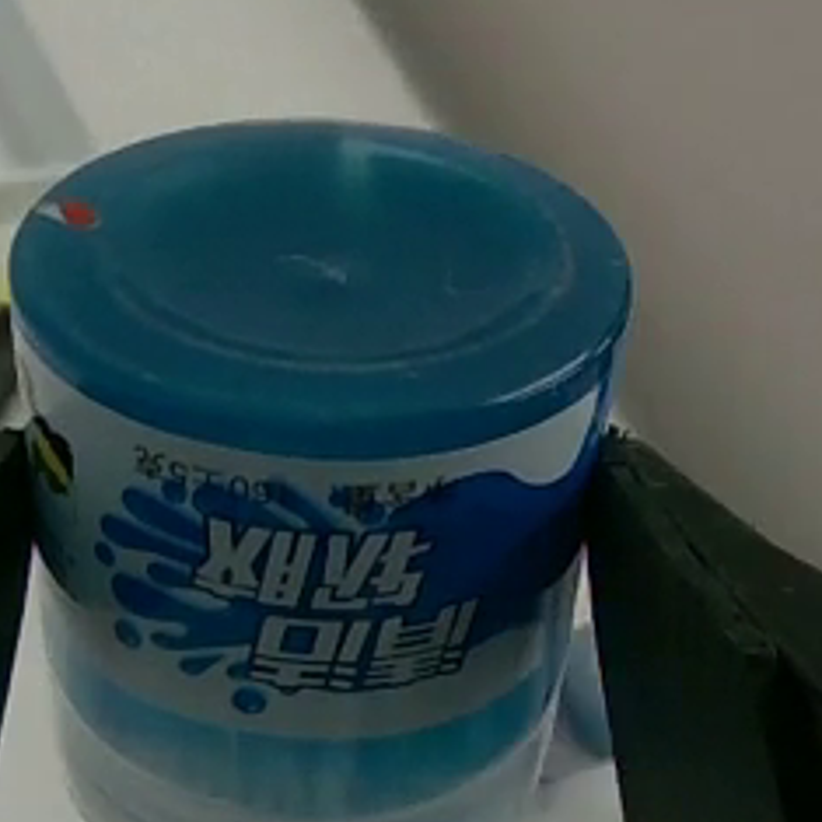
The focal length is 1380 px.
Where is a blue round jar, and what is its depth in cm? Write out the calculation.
Pixel: (320, 348)
Edge pixels: (40, 515), (578, 515)
Size in pixels = 578 − 40 = 538 px
Real size ≈ 5.2 cm
Distance = focal length × real size ÷ size in pixels = 1380 × 5.2 ÷ 538 = 13.3 cm
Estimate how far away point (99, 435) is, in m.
0.12
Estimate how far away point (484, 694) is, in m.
0.14
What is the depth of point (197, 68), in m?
0.74
